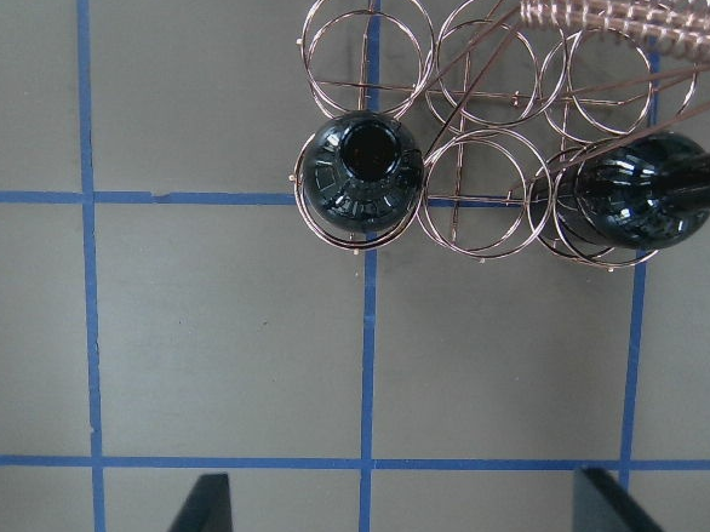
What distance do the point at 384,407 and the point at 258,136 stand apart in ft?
0.865

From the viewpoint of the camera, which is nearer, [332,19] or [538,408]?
[332,19]

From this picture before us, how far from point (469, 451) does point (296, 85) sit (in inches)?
14.14

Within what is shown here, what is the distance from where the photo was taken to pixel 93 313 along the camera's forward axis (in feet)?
1.624

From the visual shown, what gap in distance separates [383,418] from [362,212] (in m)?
0.254

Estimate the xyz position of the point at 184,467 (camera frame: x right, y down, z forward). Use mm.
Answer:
(-156, 184, 511)

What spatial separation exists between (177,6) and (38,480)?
0.438 meters

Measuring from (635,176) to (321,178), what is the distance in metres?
0.175

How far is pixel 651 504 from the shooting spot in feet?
1.694

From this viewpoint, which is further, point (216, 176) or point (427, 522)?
point (427, 522)

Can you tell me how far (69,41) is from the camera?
0.470 m

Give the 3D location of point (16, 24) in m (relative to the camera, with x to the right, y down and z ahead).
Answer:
(-0.282, -0.201, 0.468)

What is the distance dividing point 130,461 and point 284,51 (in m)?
0.388

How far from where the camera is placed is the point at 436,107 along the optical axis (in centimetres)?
47.7

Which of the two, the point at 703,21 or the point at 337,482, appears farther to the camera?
the point at 337,482

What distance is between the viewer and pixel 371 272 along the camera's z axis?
49.2 cm

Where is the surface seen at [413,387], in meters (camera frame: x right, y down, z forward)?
(0.053, 0.109, 0.503)

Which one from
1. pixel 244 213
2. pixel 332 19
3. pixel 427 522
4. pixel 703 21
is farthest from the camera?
pixel 427 522

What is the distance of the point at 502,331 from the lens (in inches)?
19.60

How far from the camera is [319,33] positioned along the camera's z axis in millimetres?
455

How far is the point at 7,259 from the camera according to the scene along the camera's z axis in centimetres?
49.0

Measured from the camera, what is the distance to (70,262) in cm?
49.0

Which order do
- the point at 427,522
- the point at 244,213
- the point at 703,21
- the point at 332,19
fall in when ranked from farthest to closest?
the point at 427,522, the point at 244,213, the point at 332,19, the point at 703,21
